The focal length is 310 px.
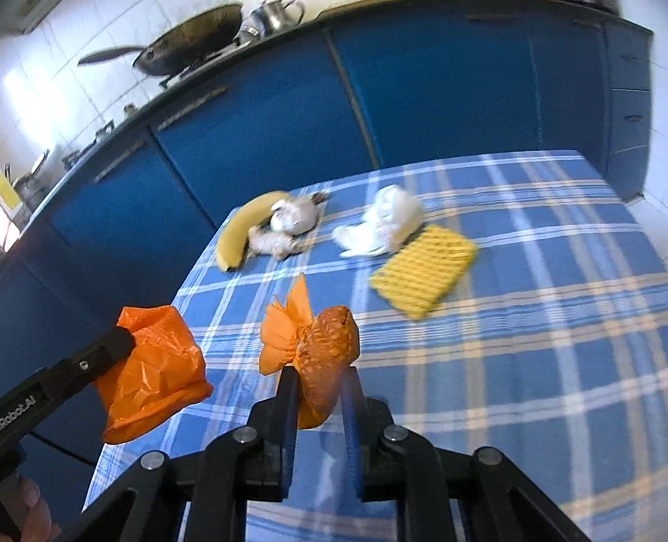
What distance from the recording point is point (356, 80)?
50.5 cm

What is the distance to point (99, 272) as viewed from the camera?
0.637 metres

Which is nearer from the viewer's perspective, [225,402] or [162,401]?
[162,401]

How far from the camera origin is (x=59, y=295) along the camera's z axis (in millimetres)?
604

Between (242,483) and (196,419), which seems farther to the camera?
(196,419)

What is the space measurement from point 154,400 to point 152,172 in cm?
55.6

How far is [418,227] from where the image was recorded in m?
0.288

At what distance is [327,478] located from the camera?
0.155 m

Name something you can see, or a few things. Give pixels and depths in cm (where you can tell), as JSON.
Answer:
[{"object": "white crumpled tissue", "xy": [386, 221], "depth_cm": 25.4}, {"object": "yellow foam net", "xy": [424, 271]}]

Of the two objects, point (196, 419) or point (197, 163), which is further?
point (197, 163)

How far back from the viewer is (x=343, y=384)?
10.1 centimetres

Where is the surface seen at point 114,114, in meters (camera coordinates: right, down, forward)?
(-0.790, -0.604, 0.799)

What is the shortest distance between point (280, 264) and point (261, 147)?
13.42 inches

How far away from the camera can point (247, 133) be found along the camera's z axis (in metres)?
0.533

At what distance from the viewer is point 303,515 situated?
0.139 metres

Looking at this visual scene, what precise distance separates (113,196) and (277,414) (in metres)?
0.688

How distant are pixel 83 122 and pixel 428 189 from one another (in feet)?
4.064

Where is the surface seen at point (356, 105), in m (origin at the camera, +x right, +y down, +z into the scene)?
(0.048, -0.327, 0.540)
